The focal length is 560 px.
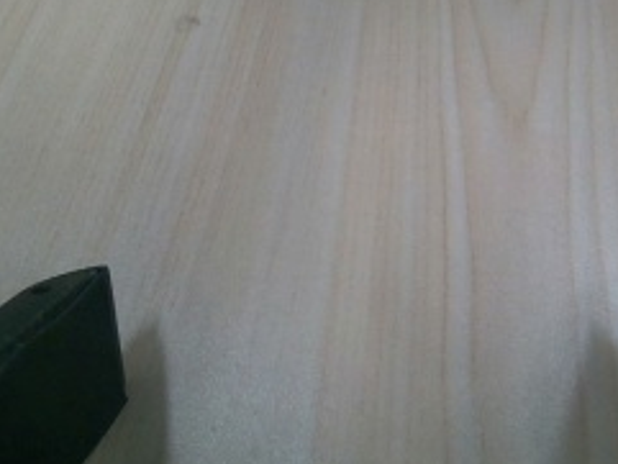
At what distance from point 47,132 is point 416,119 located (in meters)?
0.082

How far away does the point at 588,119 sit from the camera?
123mm

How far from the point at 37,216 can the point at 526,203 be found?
0.328 feet

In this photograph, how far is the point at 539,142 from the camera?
0.396 feet

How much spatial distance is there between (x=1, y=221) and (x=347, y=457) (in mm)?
82

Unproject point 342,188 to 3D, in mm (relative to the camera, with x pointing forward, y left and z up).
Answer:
(116, -7, 9)

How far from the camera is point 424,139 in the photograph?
0.122 meters

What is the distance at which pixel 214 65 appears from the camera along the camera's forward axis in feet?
0.439

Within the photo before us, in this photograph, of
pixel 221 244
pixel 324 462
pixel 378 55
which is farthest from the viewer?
pixel 378 55

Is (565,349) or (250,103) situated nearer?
(565,349)

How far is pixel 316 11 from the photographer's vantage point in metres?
0.142

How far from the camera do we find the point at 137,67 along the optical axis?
0.134 meters

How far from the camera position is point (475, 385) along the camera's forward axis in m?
0.096

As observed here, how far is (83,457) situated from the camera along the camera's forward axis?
0.240ft

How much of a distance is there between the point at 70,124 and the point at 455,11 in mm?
96

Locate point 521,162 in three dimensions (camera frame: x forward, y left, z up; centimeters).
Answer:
(11.8, -4.6, 1.5)

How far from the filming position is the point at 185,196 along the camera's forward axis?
0.116 m

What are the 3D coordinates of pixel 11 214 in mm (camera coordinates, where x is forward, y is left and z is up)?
(115, 60, 4)

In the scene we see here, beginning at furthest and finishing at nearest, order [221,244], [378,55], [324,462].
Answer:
1. [378,55]
2. [221,244]
3. [324,462]

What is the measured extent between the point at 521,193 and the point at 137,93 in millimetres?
88

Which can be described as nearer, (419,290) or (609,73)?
(419,290)

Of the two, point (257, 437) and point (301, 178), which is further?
point (301, 178)

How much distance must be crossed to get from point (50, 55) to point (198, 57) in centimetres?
3.6
